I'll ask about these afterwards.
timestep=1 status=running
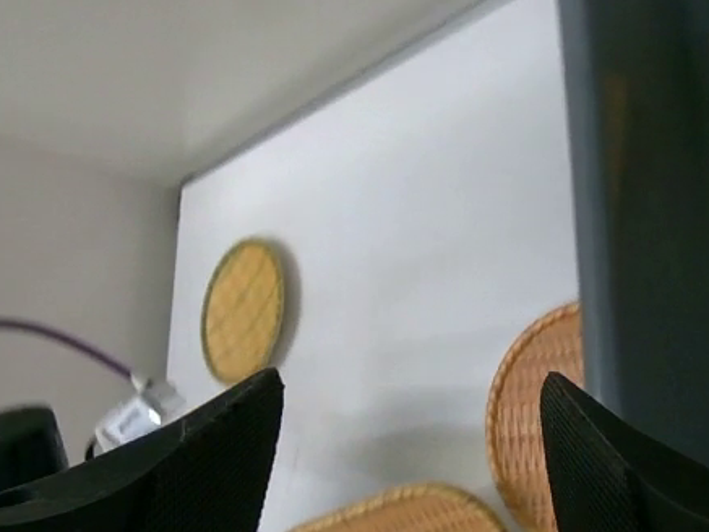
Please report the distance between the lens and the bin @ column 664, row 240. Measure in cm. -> 32.0 cm
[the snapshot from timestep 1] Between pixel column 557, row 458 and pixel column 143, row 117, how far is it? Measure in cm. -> 79.8 cm
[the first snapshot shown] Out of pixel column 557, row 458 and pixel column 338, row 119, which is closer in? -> pixel column 557, row 458
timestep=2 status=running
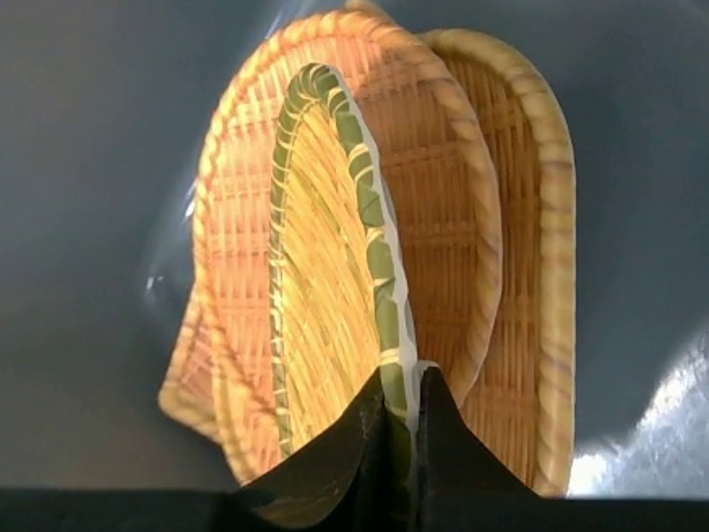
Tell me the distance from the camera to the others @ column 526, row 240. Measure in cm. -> 19.5 cm
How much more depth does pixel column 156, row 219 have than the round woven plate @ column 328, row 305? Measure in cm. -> 19.2 cm
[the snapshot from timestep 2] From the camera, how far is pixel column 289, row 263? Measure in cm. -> 22.4 cm
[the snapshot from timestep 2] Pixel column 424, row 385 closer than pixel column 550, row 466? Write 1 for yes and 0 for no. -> 1
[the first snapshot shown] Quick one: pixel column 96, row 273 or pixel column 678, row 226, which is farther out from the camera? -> pixel column 96, row 273
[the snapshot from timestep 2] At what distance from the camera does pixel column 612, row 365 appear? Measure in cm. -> 24.9 cm
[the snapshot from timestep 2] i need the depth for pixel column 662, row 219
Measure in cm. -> 23.4 cm
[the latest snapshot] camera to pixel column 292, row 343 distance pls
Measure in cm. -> 22.7 cm
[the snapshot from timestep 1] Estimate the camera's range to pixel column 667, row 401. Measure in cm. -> 28.7 cm
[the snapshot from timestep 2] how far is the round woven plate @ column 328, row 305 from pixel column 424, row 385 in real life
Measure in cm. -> 6.8 cm
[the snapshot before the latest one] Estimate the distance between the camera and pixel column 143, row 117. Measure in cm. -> 82.7 cm
